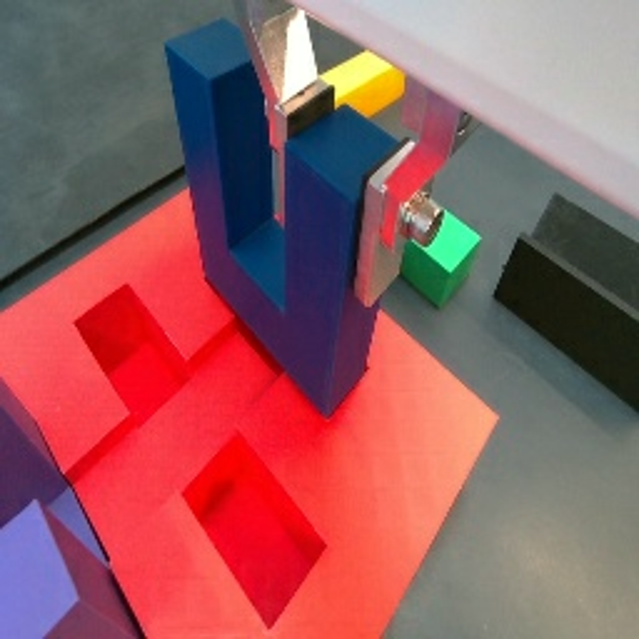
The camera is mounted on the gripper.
I want to know how far point (448, 63) is from the camera. Answer in centimeters. Roughly is fine. Leave out the unit.

7

Compute the norm of the vector from point (293, 71) to point (315, 487). Answer in centimeters. Roughly is fine. Leave out the unit.

13

Need depth of point (315, 487) from the camera. Answer in centimeters. Roughly is fine. Leave out the unit.

18

Which of point (293, 71) or point (627, 395) is the shorter distance from the camera?

point (293, 71)

how far between point (388, 502) and point (260, 61)
Answer in centimeters. Roughly is fine. Leave out the unit.

14

Which is farther from the spot the photo was taken from, point (260, 61) or point (388, 502)?

point (388, 502)

How distant is point (151, 577) from point (627, 395)? Answer in centimeters. Roughly is fine. Leave out the unit.

31

Along the viewing direction, how far away is point (151, 577)? Answer in centimeters. Roughly is fine. Leave out the unit.

16

